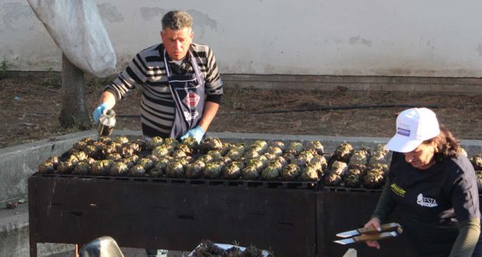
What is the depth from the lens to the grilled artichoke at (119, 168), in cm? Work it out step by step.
Edges: (110, 169), (129, 169)
True span across the line of sight: about 13.8 cm
Span in the image = 129 - 110 = 19 px
Focal length: about 680 px
Distance = focal length * true span / span in the image = 680 * 13.8 / 19 = 493.9 cm
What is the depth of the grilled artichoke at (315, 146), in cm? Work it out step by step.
Edges: (305, 147), (323, 147)
True span across the line of sight: about 14.4 cm
Span in the image = 323 - 305 = 18 px
Distance = focal length * true span / span in the image = 680 * 14.4 / 18 = 544.0 cm
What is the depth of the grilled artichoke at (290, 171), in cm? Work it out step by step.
Edges: (281, 172), (300, 172)
True span across the line of sight: about 13.2 cm
Span in the image = 300 - 281 = 19 px
Distance = focal length * true span / span in the image = 680 * 13.2 / 19 = 472.4 cm
